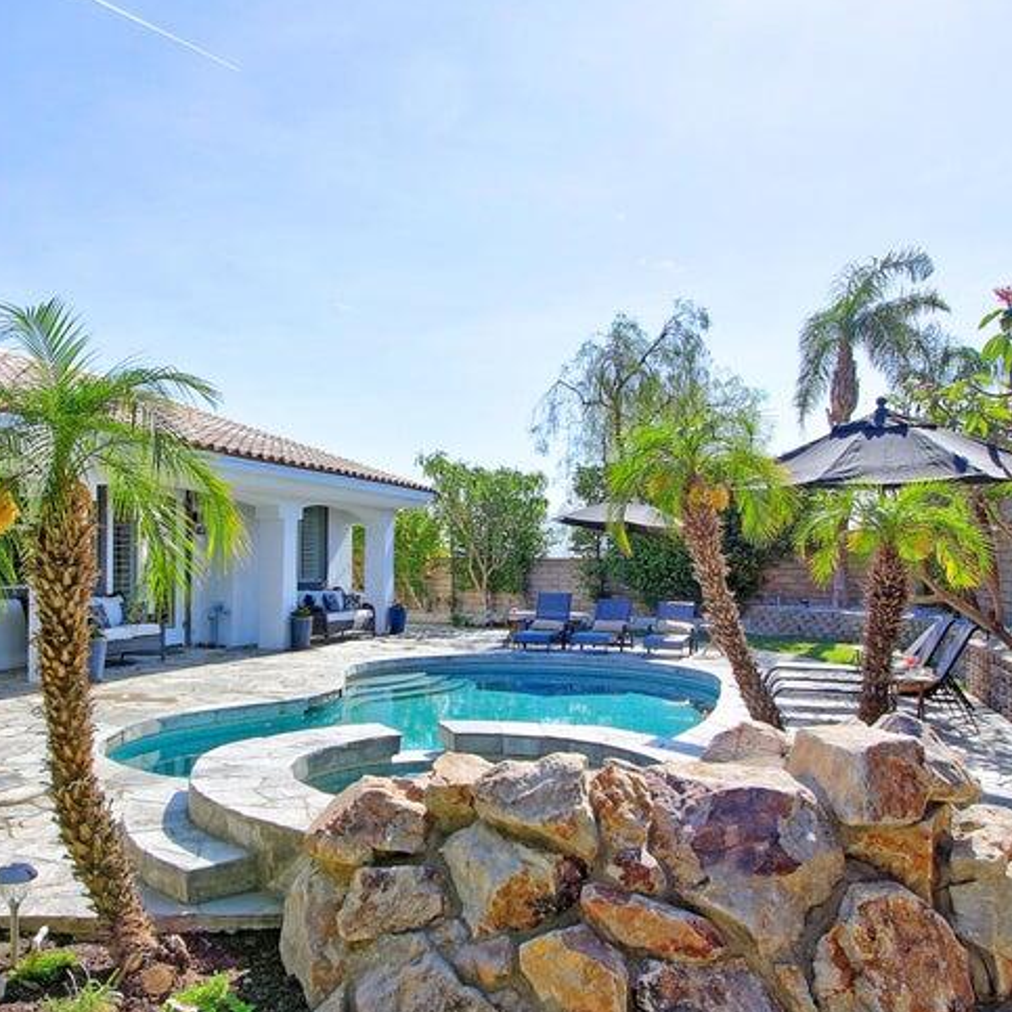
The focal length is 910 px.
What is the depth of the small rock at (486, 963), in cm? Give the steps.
Opposite edges: (450, 958), (514, 958)
Real span ≈ 28.5 cm
Span in pixels = 514 - 450 = 64 px
Depth = focal length · real span / span in pixels = 910 · 28.5 / 64 = 405.2 cm
